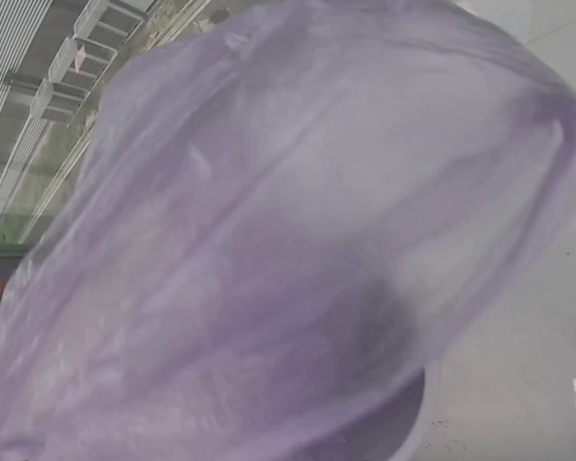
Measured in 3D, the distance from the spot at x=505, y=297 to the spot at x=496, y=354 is 6.9 centimetres.
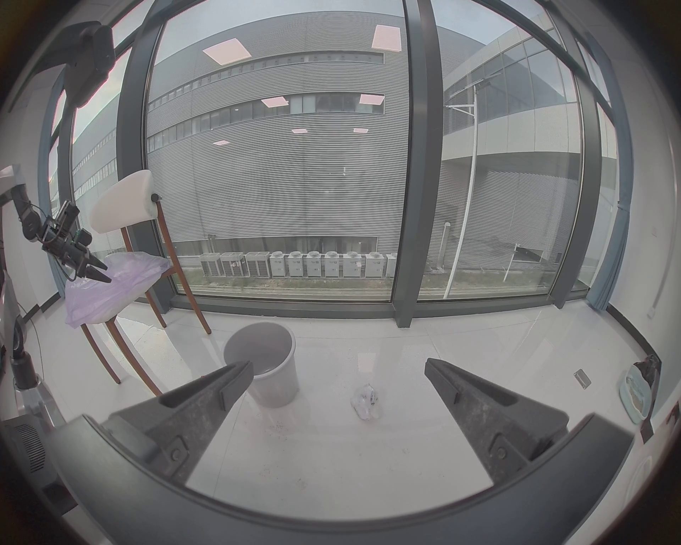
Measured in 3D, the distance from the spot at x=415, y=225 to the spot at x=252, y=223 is 71.7 centimetres.
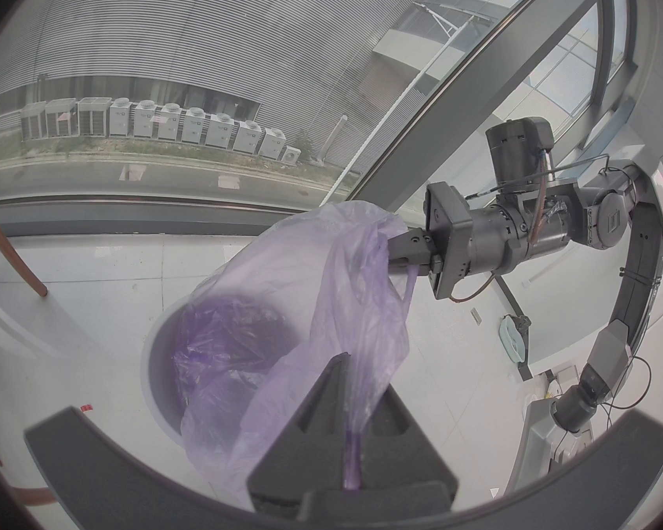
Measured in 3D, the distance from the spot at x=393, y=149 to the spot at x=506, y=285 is 263.0 centimetres.
